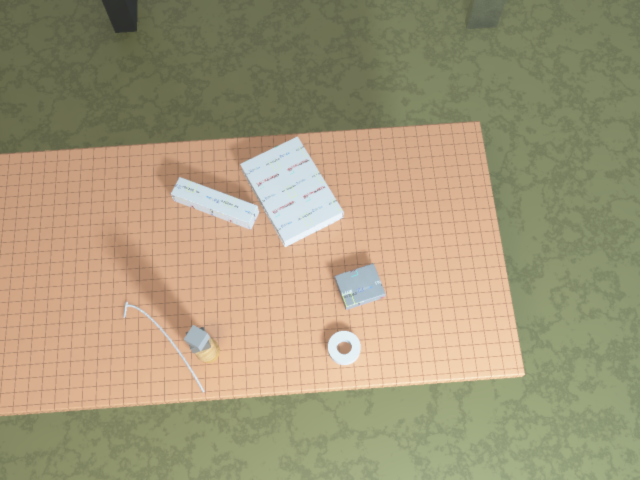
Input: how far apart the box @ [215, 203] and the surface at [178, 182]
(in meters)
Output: Straight-line distance, the box @ [215, 203] to the surface at [178, 182]: 0.10 m.
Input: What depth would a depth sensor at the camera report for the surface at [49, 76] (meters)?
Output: The scene depth at the surface at [49, 76] is 2.83 m.
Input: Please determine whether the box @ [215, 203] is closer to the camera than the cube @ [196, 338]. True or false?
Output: False.
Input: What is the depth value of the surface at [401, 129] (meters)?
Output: The scene depth at the surface at [401, 129] is 1.74 m.
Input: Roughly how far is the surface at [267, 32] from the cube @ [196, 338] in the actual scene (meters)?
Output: The surface at [267, 32] and the cube @ [196, 338] are 1.82 m apart.
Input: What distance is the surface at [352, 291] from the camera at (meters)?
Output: The camera sees the surface at [352, 291] at a depth of 1.56 m.
